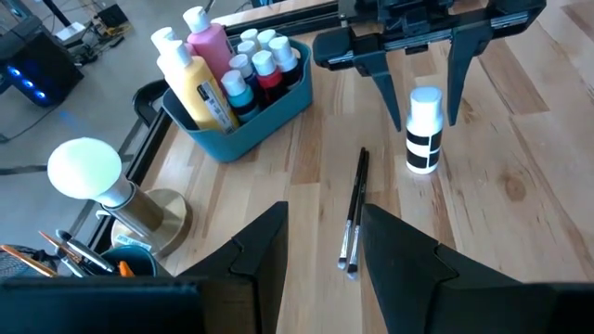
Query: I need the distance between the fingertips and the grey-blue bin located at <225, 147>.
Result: It's 0.308 meters.
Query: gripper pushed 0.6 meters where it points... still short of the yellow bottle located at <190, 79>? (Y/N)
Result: N
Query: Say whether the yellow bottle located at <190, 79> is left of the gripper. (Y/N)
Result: Y
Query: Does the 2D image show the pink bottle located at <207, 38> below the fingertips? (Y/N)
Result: N.
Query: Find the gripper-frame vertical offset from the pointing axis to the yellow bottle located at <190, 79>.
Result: It's 0.036 meters up in the gripper's frame.
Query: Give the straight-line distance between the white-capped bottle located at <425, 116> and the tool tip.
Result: It measures 0.206 meters.
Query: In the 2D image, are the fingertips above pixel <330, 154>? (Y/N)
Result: N.
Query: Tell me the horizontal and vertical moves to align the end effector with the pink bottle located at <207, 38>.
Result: 0.126 meters left and 0.082 meters up, roughly.
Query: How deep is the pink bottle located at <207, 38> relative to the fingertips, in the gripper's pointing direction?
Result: About 0.313 meters, forward only.
